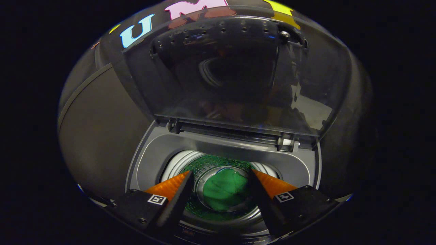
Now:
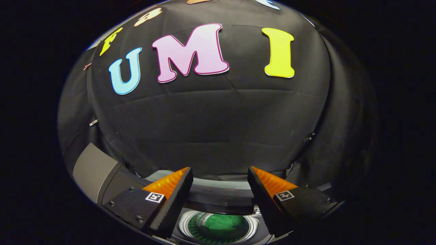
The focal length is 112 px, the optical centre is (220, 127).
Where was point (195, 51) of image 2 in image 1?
[204, 6]
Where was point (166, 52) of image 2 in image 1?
[178, 10]
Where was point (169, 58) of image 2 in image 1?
[180, 13]
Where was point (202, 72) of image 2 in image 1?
[211, 17]
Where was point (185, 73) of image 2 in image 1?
[195, 19]
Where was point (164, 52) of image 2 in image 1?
[176, 10]
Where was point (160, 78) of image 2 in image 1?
[170, 26]
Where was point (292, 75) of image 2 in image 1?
[296, 27]
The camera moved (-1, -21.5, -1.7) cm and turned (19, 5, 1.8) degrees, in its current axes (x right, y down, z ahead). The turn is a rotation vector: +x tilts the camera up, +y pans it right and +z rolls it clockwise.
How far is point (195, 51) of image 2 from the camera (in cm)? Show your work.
In image 1: (204, 6)
Lens distortion: too large to triangulate
Estimated depth: about 38.2 cm
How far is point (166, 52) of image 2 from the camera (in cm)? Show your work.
In image 1: (178, 10)
Lens distortion: too large to triangulate
Estimated depth: about 37.6 cm
